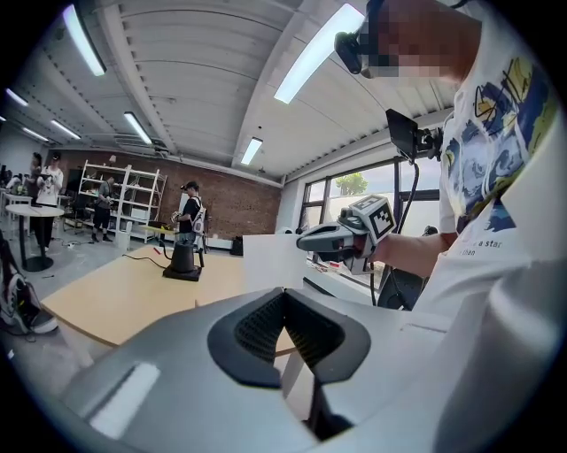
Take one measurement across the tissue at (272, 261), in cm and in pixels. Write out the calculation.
Physical size ≈ 12.1 cm
Edge pixels: (244, 263), (305, 259)
Size in the image = sqrt((305 - 244)^2 + (263 - 259)^2) = 61 px
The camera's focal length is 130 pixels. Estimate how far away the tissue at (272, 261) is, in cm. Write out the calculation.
Distance = focal length * physical size / size in the image = 130 * 12.1 / 61 = 25.8 cm
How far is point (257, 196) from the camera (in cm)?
445.7
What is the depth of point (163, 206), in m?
3.162
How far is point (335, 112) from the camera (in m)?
1.531
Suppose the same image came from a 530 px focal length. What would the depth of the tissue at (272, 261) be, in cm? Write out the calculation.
Distance = focal length * physical size / size in the image = 530 * 12.1 / 61 = 105.1 cm
